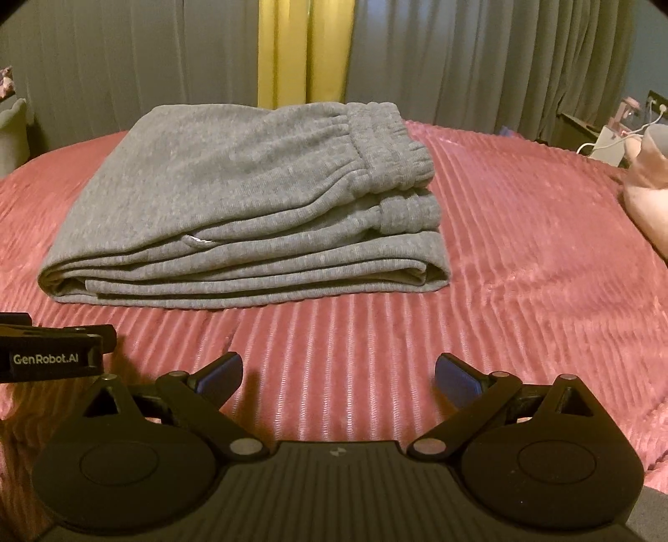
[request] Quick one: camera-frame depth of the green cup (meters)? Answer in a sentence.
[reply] This photo doesn't show any green cup.
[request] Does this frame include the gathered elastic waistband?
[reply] yes
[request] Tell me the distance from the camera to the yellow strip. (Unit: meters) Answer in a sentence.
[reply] From the lens, the yellow strip is about 0.903 m away.
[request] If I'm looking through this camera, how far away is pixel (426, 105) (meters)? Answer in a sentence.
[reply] Looking through the camera, pixel (426, 105) is about 1.093 m away.
